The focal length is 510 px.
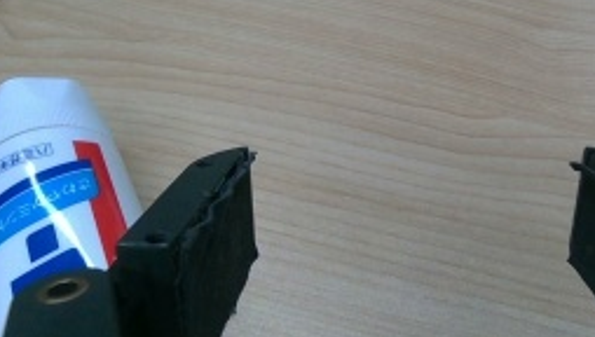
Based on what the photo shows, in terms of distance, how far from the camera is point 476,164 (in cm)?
17.6

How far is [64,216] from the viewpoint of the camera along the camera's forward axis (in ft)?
0.473

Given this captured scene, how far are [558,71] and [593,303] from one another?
4.02 inches

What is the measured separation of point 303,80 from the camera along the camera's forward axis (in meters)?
0.214

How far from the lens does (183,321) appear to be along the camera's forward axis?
0.236 feet

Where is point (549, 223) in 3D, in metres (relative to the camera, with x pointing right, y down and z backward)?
(0.083, 0.018, -0.159)

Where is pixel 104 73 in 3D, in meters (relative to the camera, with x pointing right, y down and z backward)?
(-0.082, -0.041, -0.231)

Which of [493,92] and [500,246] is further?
[493,92]

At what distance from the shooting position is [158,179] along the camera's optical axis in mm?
191

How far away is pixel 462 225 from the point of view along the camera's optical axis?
0.163 meters

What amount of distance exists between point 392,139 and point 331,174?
0.027 m

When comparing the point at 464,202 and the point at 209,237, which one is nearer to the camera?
the point at 209,237

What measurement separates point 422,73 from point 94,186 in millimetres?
130

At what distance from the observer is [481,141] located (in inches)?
7.18

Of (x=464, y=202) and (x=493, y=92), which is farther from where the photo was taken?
(x=493, y=92)

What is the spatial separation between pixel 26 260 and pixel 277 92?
0.108 m

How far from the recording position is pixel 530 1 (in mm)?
230

